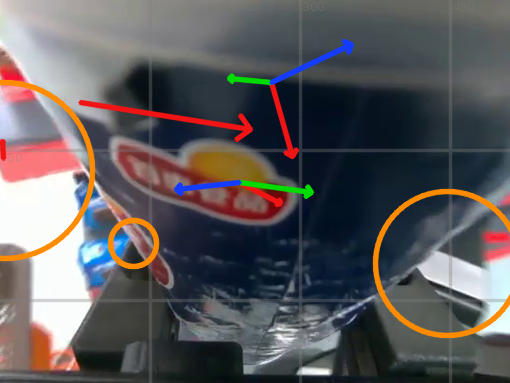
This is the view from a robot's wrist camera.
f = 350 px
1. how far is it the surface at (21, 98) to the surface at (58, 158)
9.3 cm
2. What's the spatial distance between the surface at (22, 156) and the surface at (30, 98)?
8.6 cm
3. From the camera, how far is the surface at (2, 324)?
35.0 cm
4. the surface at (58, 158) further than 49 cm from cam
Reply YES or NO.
NO
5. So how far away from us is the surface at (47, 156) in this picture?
36.7 cm
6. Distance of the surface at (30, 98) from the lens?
39.5 cm
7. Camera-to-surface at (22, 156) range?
35.4 cm
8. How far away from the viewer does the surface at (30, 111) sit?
38.1 cm
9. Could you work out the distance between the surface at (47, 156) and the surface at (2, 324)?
18.8 cm
